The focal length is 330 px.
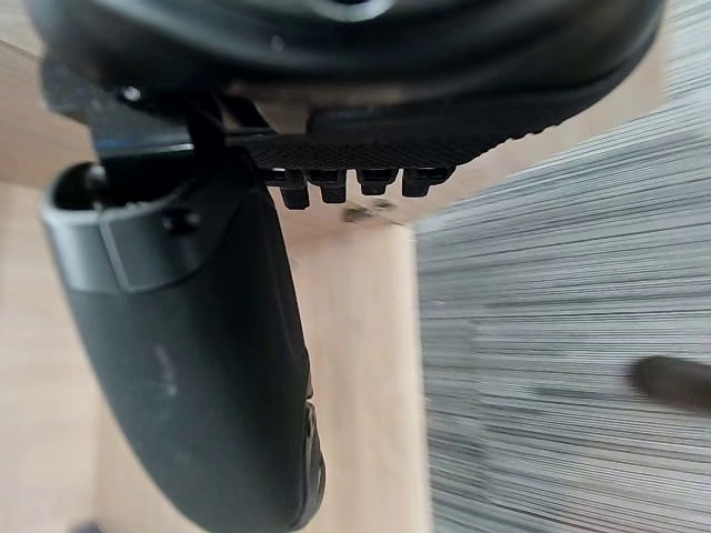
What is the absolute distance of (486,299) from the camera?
2.078 ft

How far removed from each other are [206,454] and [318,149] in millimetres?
62

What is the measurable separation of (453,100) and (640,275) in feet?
1.951

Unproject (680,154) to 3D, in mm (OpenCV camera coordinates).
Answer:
(462, -166, 473)

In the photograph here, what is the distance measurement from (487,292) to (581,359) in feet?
0.597

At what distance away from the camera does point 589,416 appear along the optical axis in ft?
1.666

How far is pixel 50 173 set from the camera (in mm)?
454

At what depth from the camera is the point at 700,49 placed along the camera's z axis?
46.6 centimetres

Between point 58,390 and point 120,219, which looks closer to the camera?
point 120,219

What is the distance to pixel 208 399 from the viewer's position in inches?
2.17

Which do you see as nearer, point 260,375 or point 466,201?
point 260,375

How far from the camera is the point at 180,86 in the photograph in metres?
0.047

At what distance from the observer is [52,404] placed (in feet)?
1.631

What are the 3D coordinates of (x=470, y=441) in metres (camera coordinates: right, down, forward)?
(0.204, 0.319, 0.619)

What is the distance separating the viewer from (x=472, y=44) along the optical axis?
0.135 ft

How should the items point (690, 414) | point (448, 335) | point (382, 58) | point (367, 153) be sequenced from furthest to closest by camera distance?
point (448, 335) → point (690, 414) → point (367, 153) → point (382, 58)

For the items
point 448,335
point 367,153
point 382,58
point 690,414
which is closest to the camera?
point 382,58

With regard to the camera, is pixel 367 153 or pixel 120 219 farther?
pixel 367 153

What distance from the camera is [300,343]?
7.5cm

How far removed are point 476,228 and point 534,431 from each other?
37.3 centimetres

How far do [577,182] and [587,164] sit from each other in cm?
3.2

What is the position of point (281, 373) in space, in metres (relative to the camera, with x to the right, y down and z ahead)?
(-0.015, 0.020, 0.064)

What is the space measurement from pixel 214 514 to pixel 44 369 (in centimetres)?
62.3
